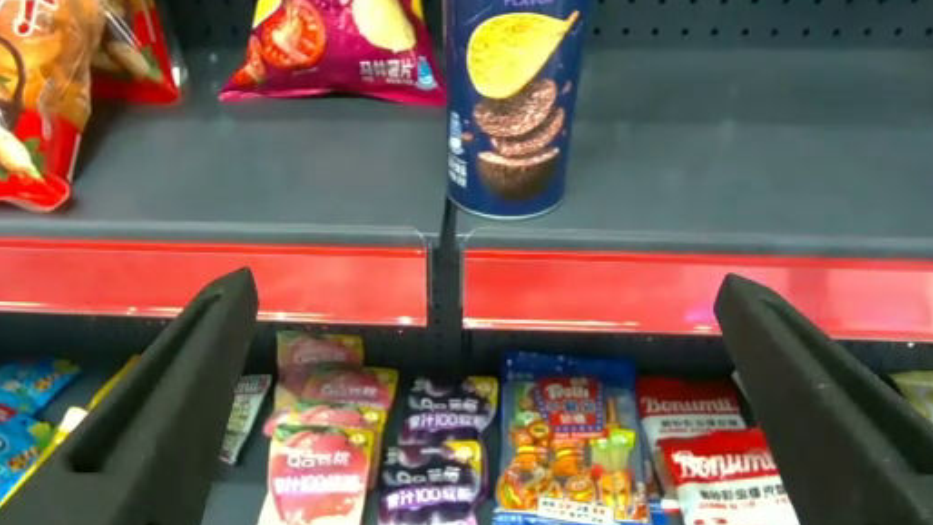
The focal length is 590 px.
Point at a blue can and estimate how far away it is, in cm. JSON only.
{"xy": [516, 20], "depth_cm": 24.6}
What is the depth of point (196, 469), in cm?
9.4
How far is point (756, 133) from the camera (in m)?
0.375
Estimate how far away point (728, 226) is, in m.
0.294
